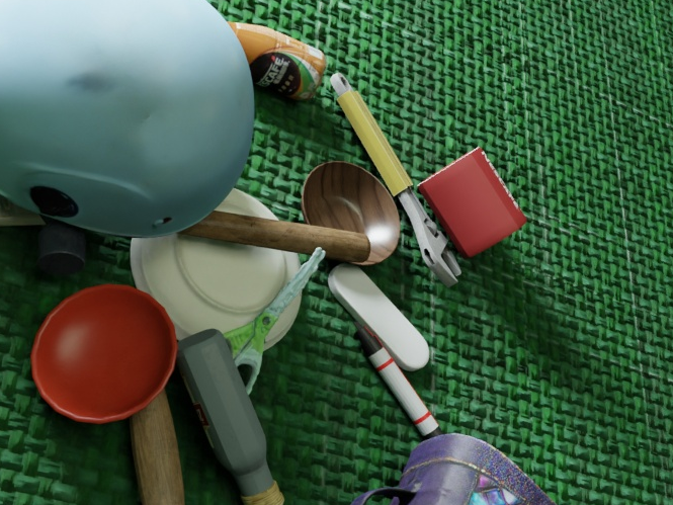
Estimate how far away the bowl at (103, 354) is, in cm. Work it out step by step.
Edges: (31, 354), (176, 354)
True size across the view ≈ 12.2 cm
Apparent size = 176 − 31 = 145 px
Focal length ≈ 930 px
Distance = focal length × true size ÷ apparent size = 930 × 12.2 ÷ 145 = 78.2 cm
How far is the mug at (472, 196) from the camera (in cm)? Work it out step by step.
Edges: (447, 165), (497, 243)
True size across the view ≈ 10.3 cm
Apparent size = √((497 − 447)² + (243 − 165)²) = 93 px
Distance = focal length × true size ÷ apparent size = 930 × 10.3 ÷ 93 = 103.0 cm
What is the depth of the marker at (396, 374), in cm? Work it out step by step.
Edges: (355, 322), (434, 436)
True size across the view ≈ 13.9 cm
Apparent size = √((434 − 355)² + (436 − 322)²) = 139 px
Distance = focal length × true size ÷ apparent size = 930 × 13.9 ÷ 139 = 93.0 cm
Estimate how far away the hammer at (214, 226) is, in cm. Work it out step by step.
Edges: (40, 249), (365, 235)
True size across the view ≈ 29.9 cm
Apparent size = √((365 − 40)² + (249 − 235)²) = 325 px
Distance = focal length × true size ÷ apparent size = 930 × 29.9 ÷ 325 = 85.6 cm
